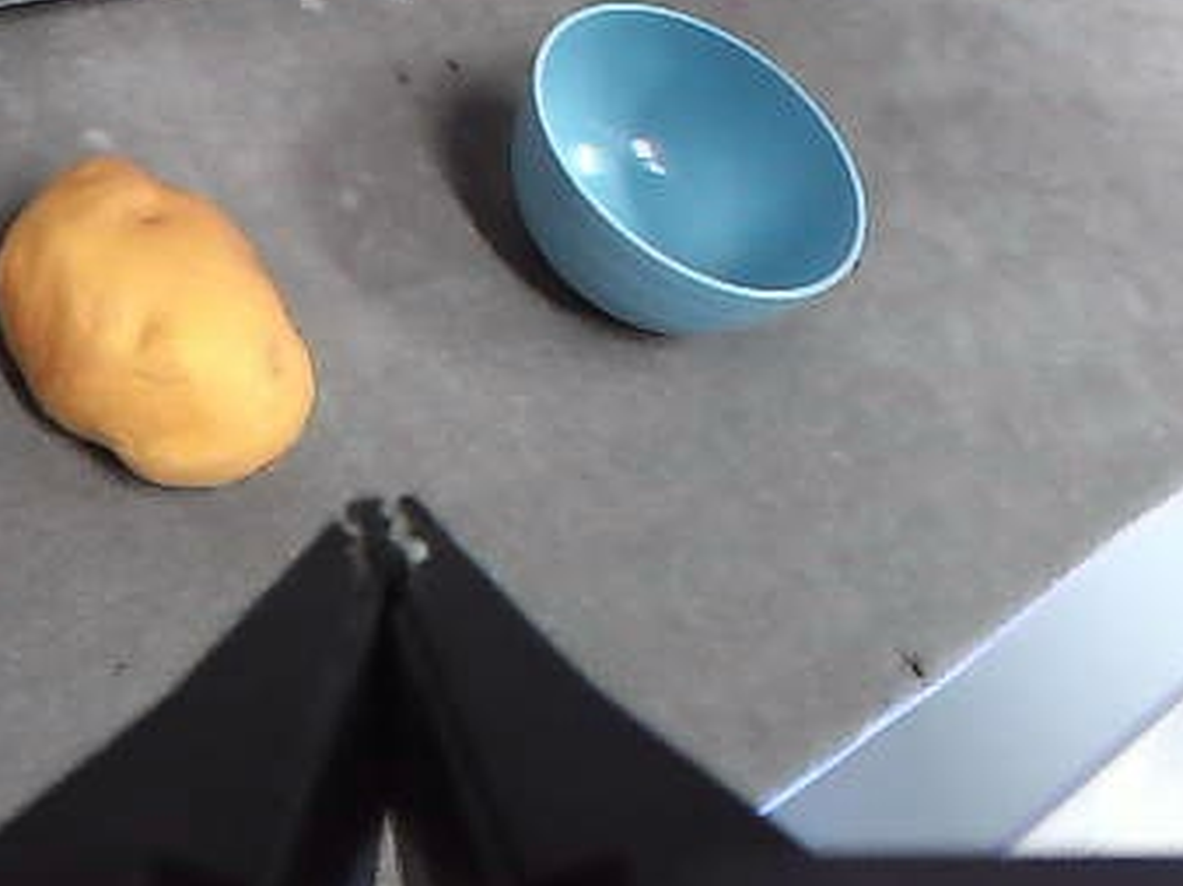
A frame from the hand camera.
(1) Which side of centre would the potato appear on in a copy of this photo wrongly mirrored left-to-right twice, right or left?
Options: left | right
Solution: left
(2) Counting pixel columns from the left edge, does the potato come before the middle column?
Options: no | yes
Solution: yes
